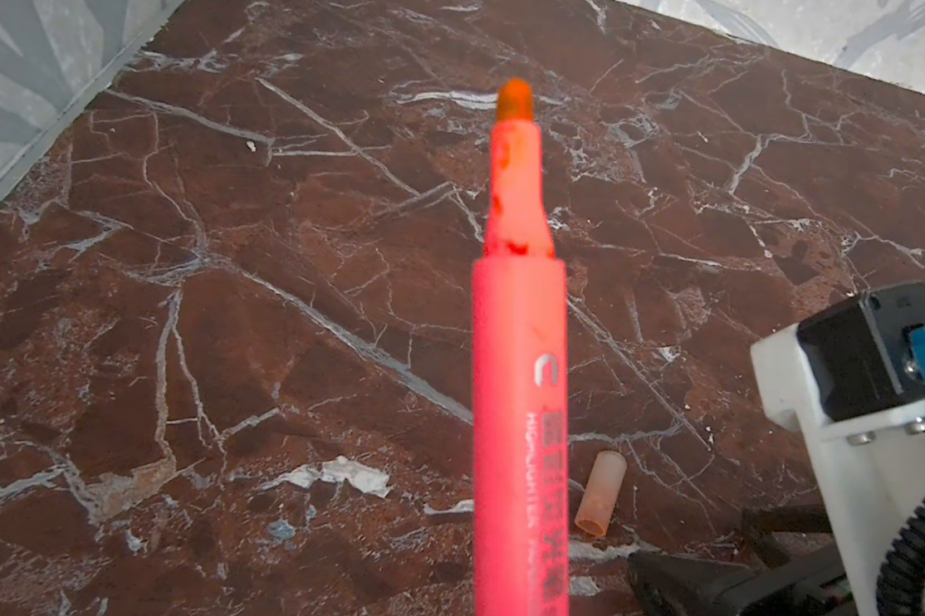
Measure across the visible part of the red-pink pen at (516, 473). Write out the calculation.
Actual size ≈ 1.3 cm
Opposite edges: (473, 474), (565, 473)
Apparent size = sqrt((565 - 473)^2 + (474 - 473)^2) = 92 px
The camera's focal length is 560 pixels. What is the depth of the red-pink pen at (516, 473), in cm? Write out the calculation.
Depth = focal length * actual size / apparent size = 560 * 1.3 / 92 = 7.9 cm
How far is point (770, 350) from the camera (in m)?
0.184
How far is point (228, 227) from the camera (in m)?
0.314
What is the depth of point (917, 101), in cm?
52.9
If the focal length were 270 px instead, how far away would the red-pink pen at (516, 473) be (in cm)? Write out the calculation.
Depth = focal length * actual size / apparent size = 270 * 1.3 / 92 = 3.8 cm
